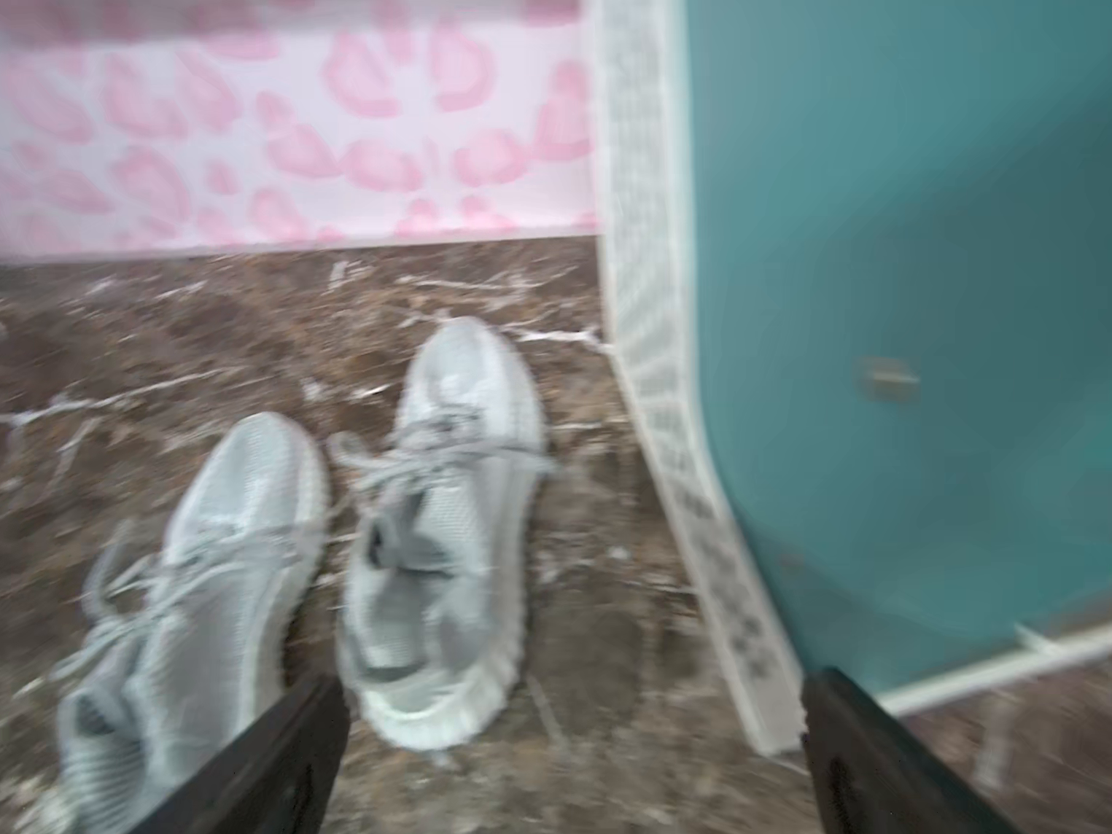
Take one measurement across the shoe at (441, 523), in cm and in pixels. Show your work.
Physical size ~ 24.2 cm
Opposite edges: (434, 334), (450, 745)
Size in pixels = sqrt((450 - 434)**2 + (745 - 334)**2) = 411 px
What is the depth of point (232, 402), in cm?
40.0
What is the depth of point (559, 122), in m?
0.434
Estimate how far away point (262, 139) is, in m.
0.468
